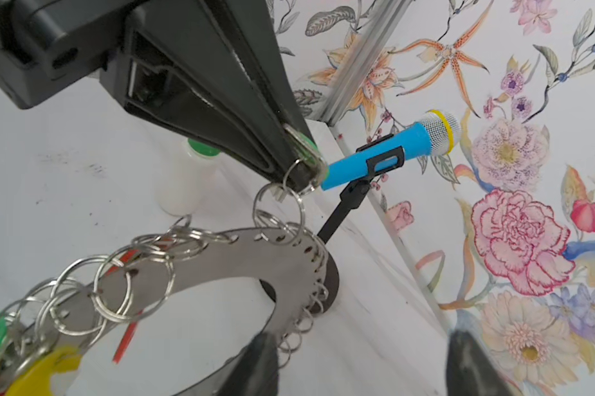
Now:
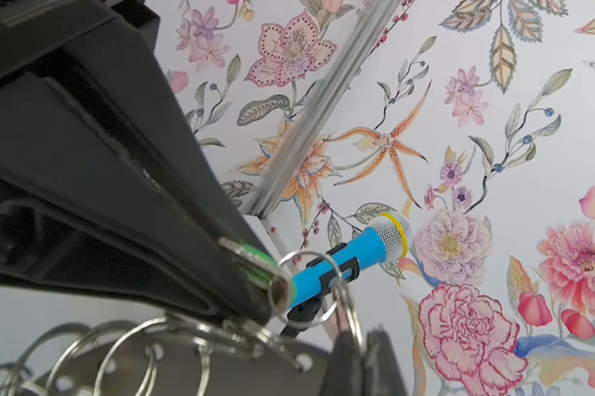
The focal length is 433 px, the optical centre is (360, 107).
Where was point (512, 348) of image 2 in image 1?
[561, 251]
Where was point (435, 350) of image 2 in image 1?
[485, 249]
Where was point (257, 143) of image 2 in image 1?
[325, 54]
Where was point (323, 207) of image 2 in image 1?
[386, 117]
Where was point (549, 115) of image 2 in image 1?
out of view
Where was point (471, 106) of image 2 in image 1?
[539, 13]
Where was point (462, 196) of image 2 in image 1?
[522, 106]
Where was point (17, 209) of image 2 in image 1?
moved
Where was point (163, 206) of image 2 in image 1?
moved
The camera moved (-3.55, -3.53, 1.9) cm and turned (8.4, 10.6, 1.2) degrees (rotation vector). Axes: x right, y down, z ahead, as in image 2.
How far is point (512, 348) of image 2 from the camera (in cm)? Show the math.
Same point in image 1: (561, 251)
Lens distortion: small, but non-square pixels can throw off triangulation
Depth by eye: about 58.0 cm
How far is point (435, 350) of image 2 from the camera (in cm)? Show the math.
Same point in image 1: (485, 249)
Lens distortion: small, but non-square pixels can throw off triangulation
Depth by eye: about 63.7 cm
